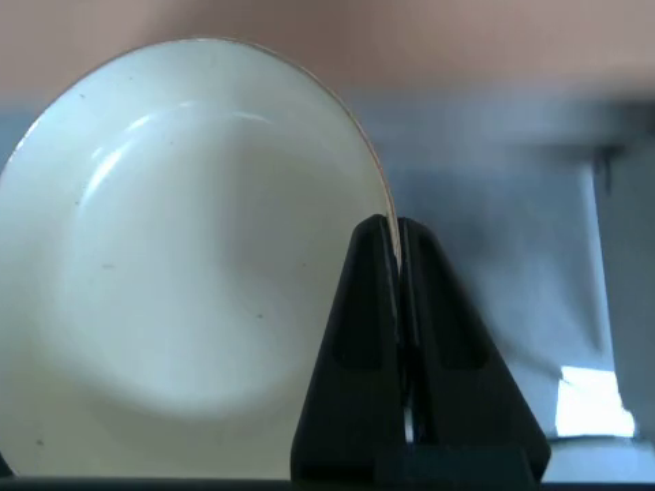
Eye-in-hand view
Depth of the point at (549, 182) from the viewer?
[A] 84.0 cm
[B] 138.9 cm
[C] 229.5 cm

[A] 84.0 cm

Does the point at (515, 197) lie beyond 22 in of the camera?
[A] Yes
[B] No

[A] Yes

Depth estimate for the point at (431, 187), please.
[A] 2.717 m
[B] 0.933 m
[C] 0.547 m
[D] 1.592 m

[B] 0.933 m

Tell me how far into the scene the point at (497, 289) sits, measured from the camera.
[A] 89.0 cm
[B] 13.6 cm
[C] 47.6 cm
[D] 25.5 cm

[A] 89.0 cm

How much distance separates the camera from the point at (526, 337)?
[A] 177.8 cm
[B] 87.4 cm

[B] 87.4 cm

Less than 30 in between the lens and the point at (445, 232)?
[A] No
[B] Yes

[A] No

